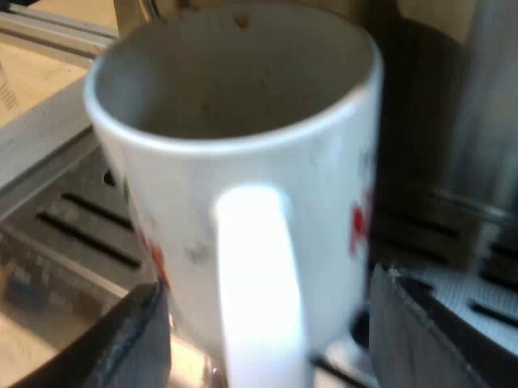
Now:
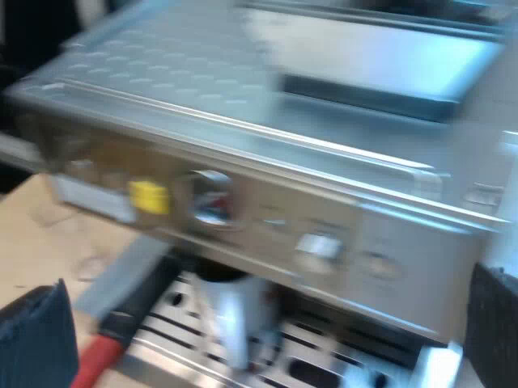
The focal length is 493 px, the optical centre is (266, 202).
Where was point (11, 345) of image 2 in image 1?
on the gripper
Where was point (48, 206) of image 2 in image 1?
out of view
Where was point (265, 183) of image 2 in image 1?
out of view
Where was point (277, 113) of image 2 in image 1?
out of view
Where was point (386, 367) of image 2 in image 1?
out of view
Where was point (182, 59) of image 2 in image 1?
out of view
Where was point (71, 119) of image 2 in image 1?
out of view
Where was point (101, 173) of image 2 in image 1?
out of view
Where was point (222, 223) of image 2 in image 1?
out of view
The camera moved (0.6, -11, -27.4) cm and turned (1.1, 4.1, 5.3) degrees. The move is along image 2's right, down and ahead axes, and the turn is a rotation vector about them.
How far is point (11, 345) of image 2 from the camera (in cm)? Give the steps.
Match in image 1: it moves with the camera, so can't triangulate
Depth ≈ 7.3 cm
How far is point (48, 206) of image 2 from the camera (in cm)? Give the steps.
Match in image 1: out of view, so can't triangulate
Depth ≈ 75.1 cm
